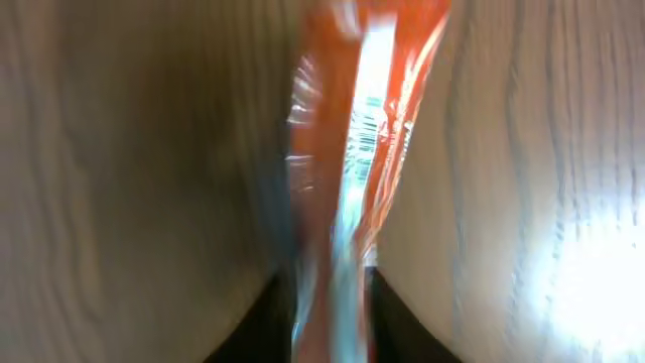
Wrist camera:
the orange packet near 352,151 z-depth (centimeters):
16
point-to-point distance the orange packet near 352,151–the spot at 581,246 (centimeters):
11
real distance the spot at 136,328 to the spot at 294,96 (centimeters):
19
how much farther the spot at 105,240 is than the spot at 509,198 (centimeters):
7
distant one of the spot at 581,246, the spot at 76,140:
spot at 76,140
